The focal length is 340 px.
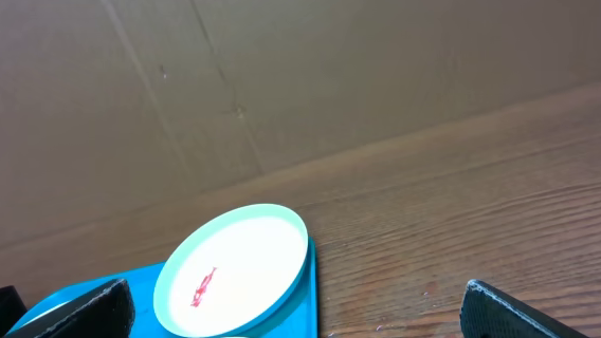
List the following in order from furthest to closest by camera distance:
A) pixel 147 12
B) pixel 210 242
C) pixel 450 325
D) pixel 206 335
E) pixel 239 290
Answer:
pixel 147 12, pixel 210 242, pixel 239 290, pixel 206 335, pixel 450 325

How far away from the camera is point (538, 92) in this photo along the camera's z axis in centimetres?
56.9

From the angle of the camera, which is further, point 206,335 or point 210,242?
point 210,242

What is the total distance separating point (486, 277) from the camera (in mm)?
297

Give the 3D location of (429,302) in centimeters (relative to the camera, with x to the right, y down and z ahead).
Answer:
(11.0, 11.5, 29.3)

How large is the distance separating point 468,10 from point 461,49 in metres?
0.06

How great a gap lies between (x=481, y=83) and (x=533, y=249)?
13.91 inches

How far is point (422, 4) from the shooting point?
53.0 centimetres

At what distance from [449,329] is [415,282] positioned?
55 mm

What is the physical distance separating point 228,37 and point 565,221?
0.52m

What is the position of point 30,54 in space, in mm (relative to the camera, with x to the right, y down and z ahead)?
(-482, -205, 600)

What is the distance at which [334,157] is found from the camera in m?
0.62

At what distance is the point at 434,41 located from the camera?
1.807ft

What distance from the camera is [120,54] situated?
1.935 feet

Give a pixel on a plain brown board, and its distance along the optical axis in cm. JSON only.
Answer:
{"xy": [277, 69], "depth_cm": 58.5}

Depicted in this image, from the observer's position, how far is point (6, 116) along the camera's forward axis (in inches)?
25.66

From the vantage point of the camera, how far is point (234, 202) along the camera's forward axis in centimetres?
59.5

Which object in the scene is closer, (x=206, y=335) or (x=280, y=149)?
(x=206, y=335)
